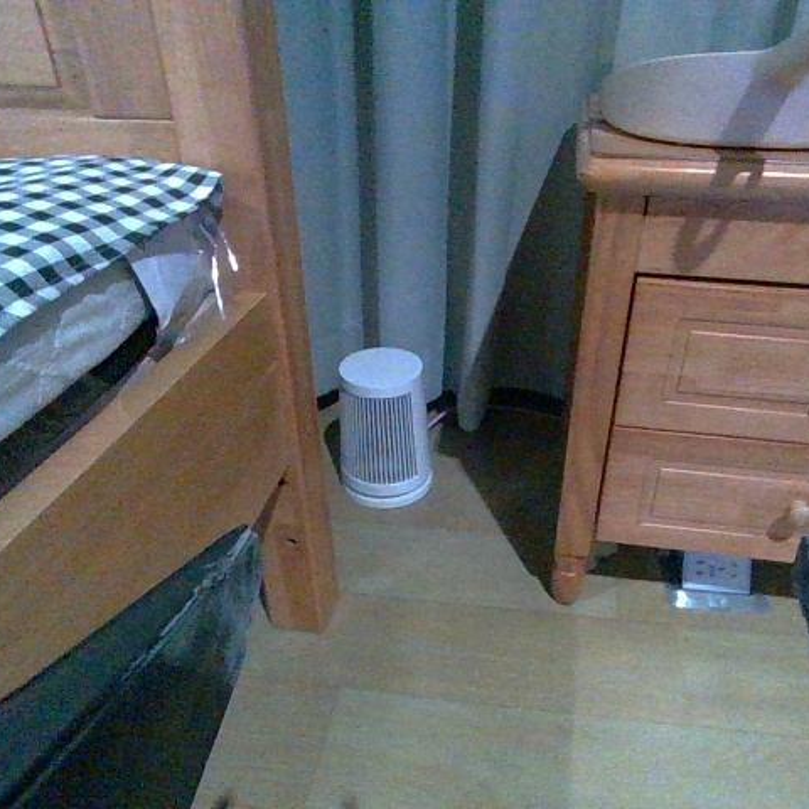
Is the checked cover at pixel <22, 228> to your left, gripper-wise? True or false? true
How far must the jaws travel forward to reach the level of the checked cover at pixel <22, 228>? 0.253 m more.
